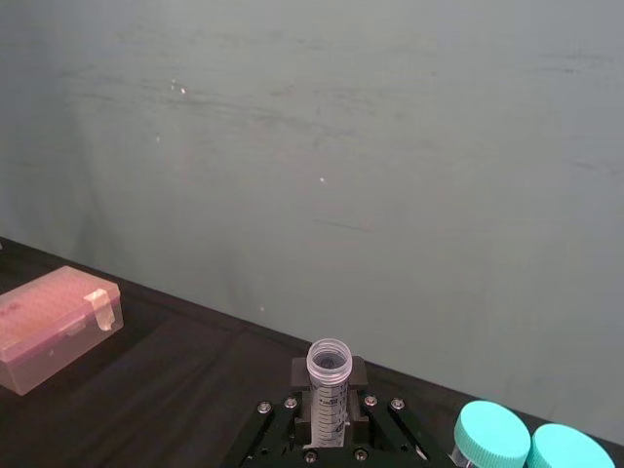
What's the as-the-crow-flies distance from the spot at pixel x=326, y=380 to the spot at pixel x=573, y=161? Use centimetres. 56.1cm.
the spot at pixel x=78, y=372 further than 20cm from cam
Reply YES or NO. YES.
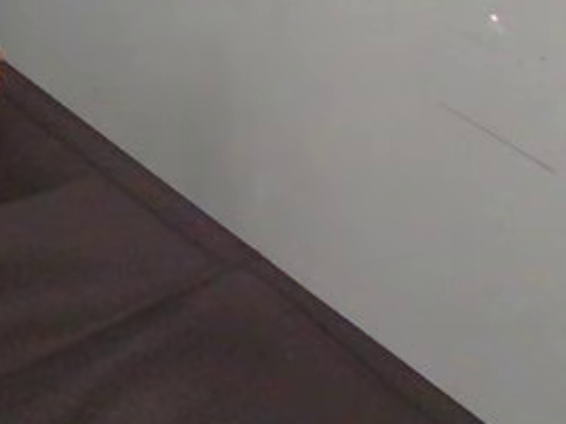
What's the as-the-crow-flies distance from the spot at pixel x=89, y=85 to the spot at pixel x=379, y=72? Use centimetres. 35.9cm.
the spot at pixel x=144, y=159 further than 40cm from cam
Reply YES or NO. YES.
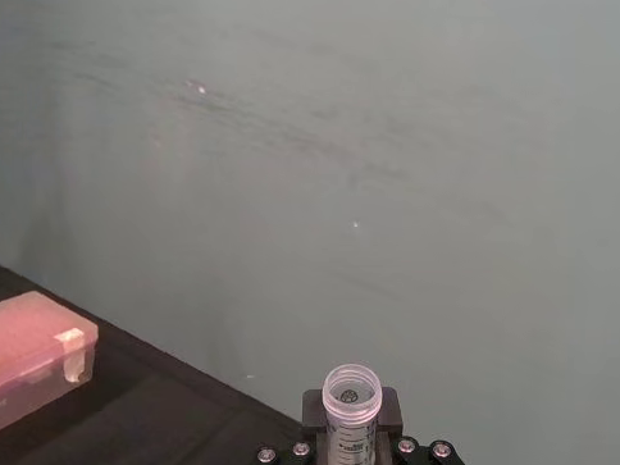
What's the as-the-crow-flies distance from the spot at pixel x=276, y=370 to the spot at pixel x=173, y=212? Use centimetres. 32.7cm.
the spot at pixel x=237, y=21 further than 40cm from cam
Reply YES or NO. YES.
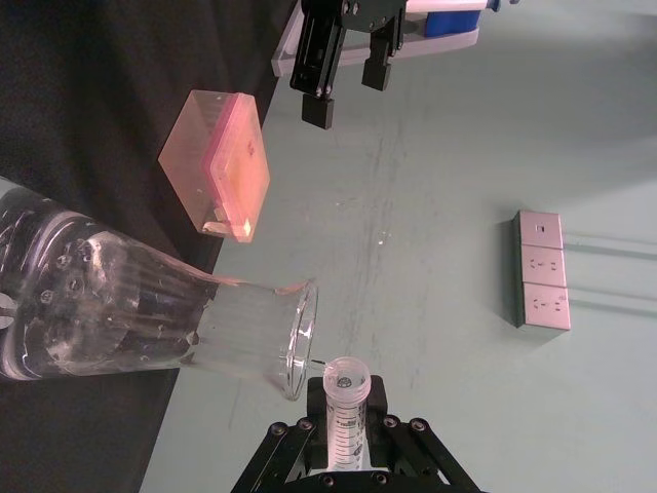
What's the as-the-crow-flies distance from the spot at pixel x=565, y=477 to the spot at pixel x=332, y=265? Use centimetres. 53.2cm.
the spot at pixel x=565, y=477 further than 100cm from cam
Reply YES or NO. NO.
